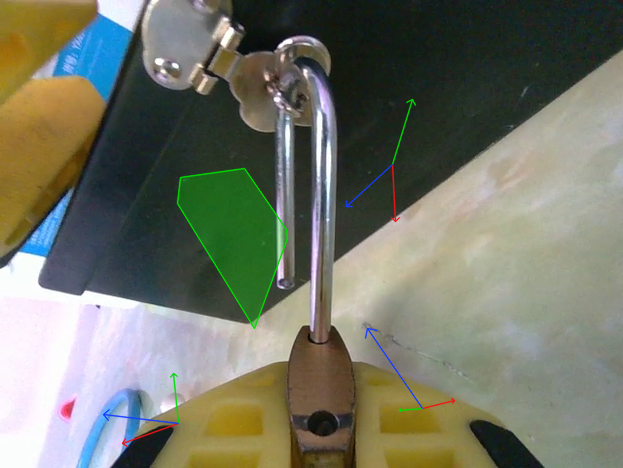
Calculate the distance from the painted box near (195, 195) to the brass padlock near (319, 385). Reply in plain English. 6.1 cm
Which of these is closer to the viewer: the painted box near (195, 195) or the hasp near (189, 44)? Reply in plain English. It looks like the hasp is nearer.
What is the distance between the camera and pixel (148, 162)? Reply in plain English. Depth: 9.3 cm.
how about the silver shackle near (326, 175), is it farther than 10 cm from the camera No.
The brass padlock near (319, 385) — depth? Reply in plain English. Looks like 7.1 cm.
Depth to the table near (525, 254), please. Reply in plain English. Its depth is about 8.5 cm.
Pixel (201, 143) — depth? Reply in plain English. Looks like 8.9 cm.
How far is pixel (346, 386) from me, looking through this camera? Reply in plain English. It's about 7.1 cm away.
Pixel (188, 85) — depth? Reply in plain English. Its depth is about 7.2 cm.
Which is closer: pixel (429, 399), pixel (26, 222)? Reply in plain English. The closer one is pixel (429, 399).
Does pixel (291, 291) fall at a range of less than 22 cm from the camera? Yes.
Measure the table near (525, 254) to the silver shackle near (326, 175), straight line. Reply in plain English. It comes to 5.0 cm.
